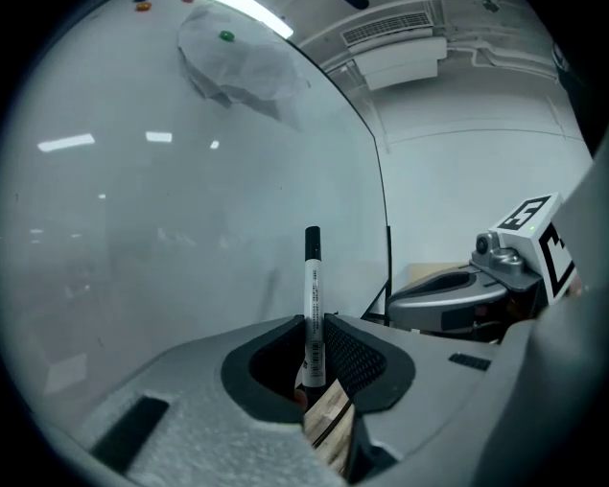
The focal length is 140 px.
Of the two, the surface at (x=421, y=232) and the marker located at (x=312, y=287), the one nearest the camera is the marker located at (x=312, y=287).
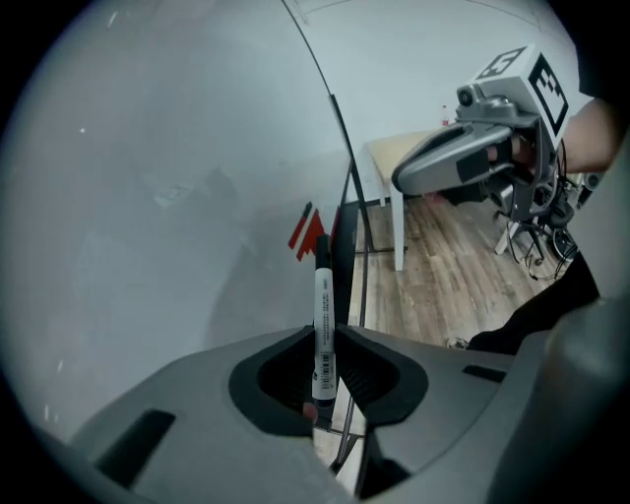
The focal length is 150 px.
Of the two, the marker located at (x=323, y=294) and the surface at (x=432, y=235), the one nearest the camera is the marker located at (x=323, y=294).
